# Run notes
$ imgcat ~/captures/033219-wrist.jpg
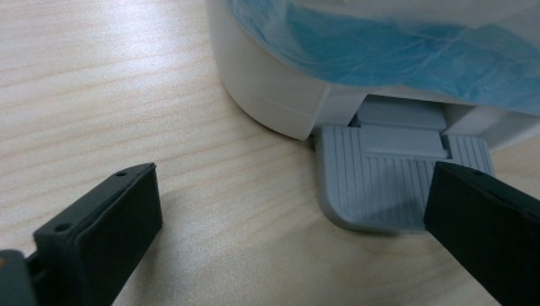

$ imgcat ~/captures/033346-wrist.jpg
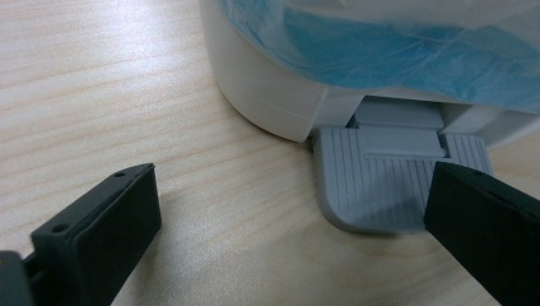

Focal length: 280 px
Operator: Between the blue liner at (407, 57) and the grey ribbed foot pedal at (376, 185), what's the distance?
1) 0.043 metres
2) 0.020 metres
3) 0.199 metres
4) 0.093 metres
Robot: 1
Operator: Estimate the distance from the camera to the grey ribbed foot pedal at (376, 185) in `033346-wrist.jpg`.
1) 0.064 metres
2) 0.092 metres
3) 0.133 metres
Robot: 2
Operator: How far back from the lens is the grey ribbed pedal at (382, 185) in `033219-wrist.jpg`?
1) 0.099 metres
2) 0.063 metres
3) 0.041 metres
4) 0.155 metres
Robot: 1
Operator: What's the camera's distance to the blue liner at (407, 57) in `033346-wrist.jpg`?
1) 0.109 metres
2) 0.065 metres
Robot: 2
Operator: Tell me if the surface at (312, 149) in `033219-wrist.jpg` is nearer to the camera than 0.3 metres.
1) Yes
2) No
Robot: 1
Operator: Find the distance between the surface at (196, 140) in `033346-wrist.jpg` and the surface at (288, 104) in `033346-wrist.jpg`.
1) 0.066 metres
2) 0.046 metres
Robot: 2
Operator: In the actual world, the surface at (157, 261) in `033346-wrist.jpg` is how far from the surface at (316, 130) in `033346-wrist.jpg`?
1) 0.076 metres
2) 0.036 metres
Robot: 1
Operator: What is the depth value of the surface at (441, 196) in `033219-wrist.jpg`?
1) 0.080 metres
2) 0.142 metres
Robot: 1
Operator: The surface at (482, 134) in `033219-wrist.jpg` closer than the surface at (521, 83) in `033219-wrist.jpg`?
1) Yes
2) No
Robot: 2
